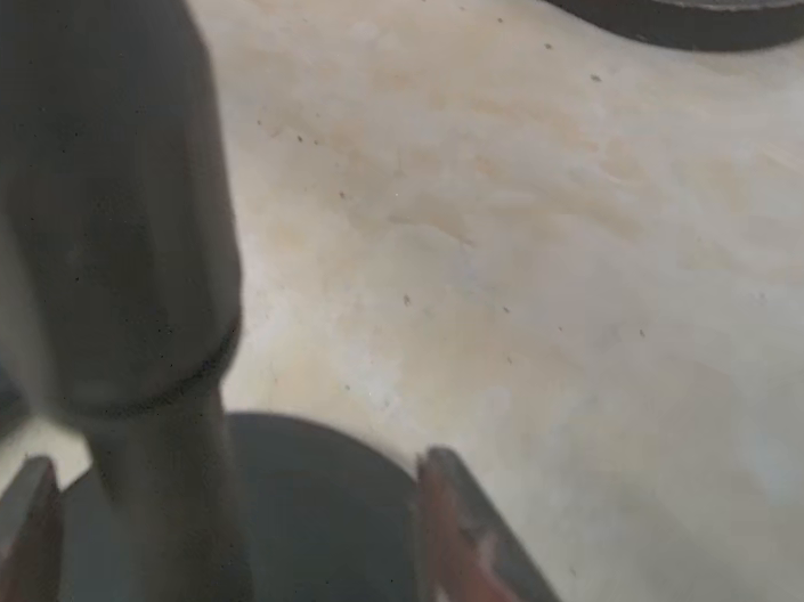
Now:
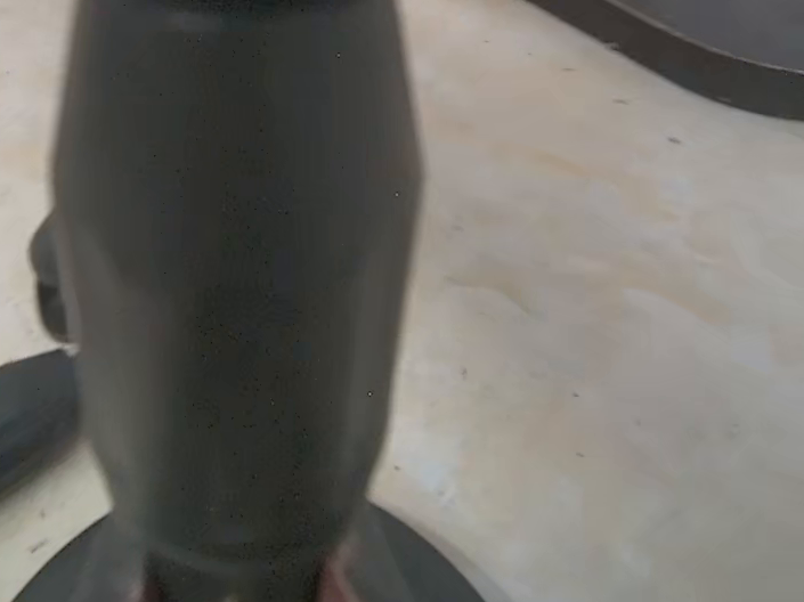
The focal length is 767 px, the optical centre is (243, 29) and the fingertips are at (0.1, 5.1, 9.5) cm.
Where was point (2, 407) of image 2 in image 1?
out of view
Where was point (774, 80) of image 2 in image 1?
[683, 16]
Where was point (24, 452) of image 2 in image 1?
[6, 400]
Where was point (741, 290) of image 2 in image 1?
[652, 206]
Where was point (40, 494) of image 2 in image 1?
[24, 438]
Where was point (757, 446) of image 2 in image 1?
[664, 338]
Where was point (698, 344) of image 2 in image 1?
[613, 257]
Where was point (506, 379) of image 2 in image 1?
[444, 301]
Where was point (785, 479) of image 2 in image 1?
[687, 364]
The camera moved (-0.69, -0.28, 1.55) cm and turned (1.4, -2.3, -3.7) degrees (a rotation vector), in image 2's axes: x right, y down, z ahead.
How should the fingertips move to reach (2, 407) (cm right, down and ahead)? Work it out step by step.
In image 1: out of view, so can't triangulate
Depth ≈ 17.3 cm
Right of the camera ≈ -5.4 cm
Down from the camera ≈ 7.9 cm
From the fingertips = (right, down, depth) - fingertips = (-5.4, 7.9, 17.3) - (0.1, 5.1, 9.5) = (-5.5, 2.8, 7.8) cm
Between the fingers? no
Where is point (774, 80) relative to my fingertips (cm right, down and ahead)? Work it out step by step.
In image 1: (683, 16)
Lens distortion: small
Corrected for the turn = (683, 16) rotated by (-1.4, 2.3, 3.7) degrees = (724, 65)
Shift in x = 724 - 774 = -50 px
Pixels from centre = 724 - 243 = 481 px
Depth = (focal length · move right - pixels from centre · move ahead) / shift = (767 · (-0.69) - 481 · 1.55) / (-50) = (-529.23 - 745.55) / (-50) = -1274.78 / (-50) = 25.5 cm
Right of the camera = (x - centre x) · depth / focal length = (774 - 243) · 25.5 / 767 = 17.7 cm
Down from the camera = (y - centre y) · depth / focal length = (80 - 29) · 25.5 / 767 = 1.7 cm
From the fingertips = (right, down, depth) - fingertips = (17.7, 1.7, 25.5) - (0.1, 5.1, 9.5) = (17.6, -3.4, 16.0) cm
Between the fingers? no
